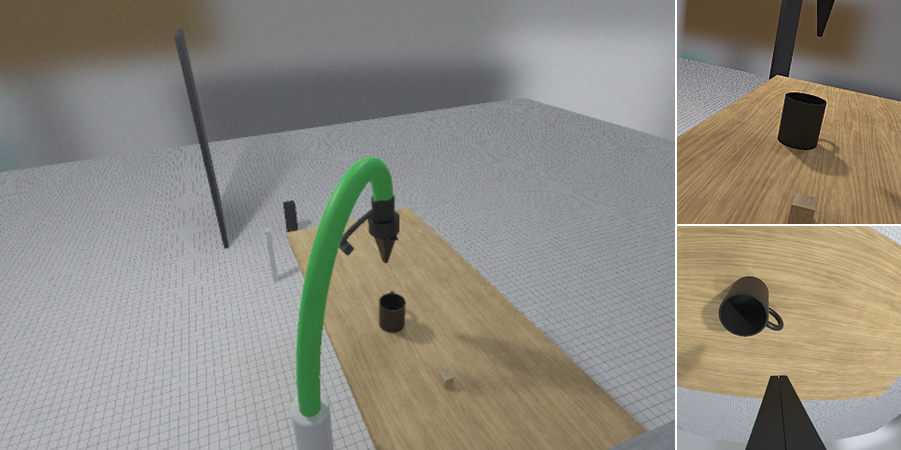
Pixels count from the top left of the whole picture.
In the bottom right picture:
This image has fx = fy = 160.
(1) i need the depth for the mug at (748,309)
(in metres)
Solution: 0.290 m
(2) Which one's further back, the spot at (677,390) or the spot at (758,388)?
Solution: The spot at (677,390)
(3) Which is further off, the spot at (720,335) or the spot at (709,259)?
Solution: The spot at (720,335)
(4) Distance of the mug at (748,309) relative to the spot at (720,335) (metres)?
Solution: 0.098 m
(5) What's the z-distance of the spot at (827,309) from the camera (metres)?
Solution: 0.312 m
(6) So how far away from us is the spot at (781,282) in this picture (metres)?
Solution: 0.268 m
